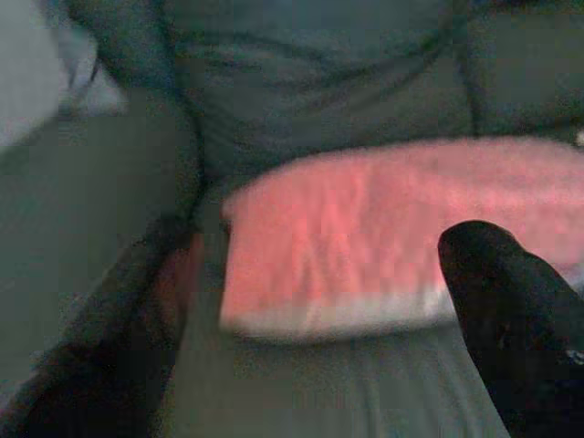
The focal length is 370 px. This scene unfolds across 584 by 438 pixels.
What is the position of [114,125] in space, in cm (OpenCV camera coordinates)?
(-20.5, -10.5, 42.0)

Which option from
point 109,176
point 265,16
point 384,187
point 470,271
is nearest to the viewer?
point 470,271

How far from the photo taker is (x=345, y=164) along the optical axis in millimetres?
334

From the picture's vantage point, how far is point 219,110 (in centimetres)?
55.9

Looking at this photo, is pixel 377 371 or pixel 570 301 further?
pixel 377 371

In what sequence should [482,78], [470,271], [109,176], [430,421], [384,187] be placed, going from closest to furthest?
[470,271] < [430,421] < [384,187] < [109,176] < [482,78]

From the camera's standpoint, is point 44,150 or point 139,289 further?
point 44,150

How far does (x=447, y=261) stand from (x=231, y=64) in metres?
0.51

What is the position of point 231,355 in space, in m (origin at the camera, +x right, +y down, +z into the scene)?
(-0.048, 0.102, 0.277)

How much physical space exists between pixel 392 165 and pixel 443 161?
55 mm

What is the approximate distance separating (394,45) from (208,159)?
1.103 feet

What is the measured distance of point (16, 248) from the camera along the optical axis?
240 mm

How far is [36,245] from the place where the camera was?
250mm

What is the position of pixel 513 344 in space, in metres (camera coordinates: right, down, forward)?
(0.040, 0.023, 0.067)

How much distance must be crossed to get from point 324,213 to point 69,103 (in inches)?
13.58

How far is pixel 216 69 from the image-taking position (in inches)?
21.32

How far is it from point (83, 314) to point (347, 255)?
220 mm

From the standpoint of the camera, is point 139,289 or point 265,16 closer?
point 139,289

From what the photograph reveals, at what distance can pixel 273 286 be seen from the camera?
0.883 feet

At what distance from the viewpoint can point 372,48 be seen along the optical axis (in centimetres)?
55.5

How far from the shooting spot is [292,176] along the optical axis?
33.8 centimetres

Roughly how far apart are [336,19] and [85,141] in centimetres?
37.7

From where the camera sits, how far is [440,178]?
12.50 inches
